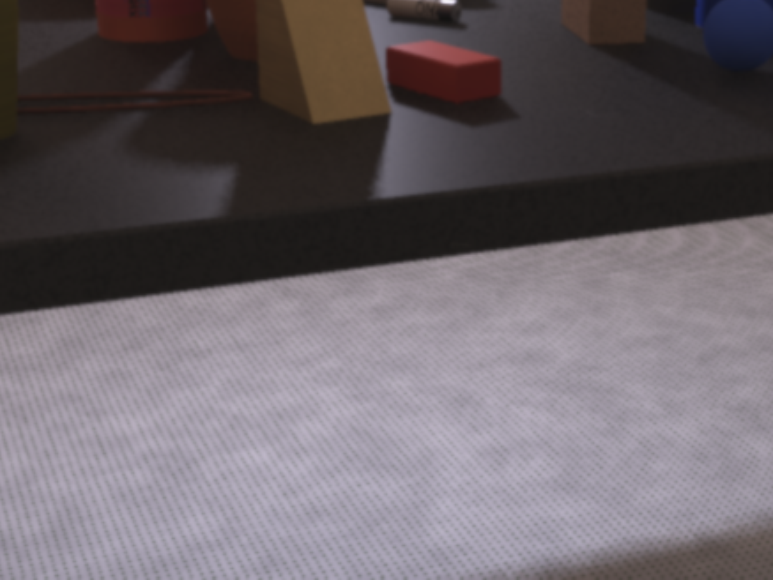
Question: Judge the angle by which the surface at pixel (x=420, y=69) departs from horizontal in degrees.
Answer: approx. 90 degrees

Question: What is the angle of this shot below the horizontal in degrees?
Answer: approx. 20 degrees

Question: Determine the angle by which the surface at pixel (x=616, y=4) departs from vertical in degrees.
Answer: approx. 0 degrees

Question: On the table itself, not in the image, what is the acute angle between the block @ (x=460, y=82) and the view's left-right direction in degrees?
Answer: approx. 54 degrees

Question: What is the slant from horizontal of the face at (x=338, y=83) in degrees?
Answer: approx. 61 degrees

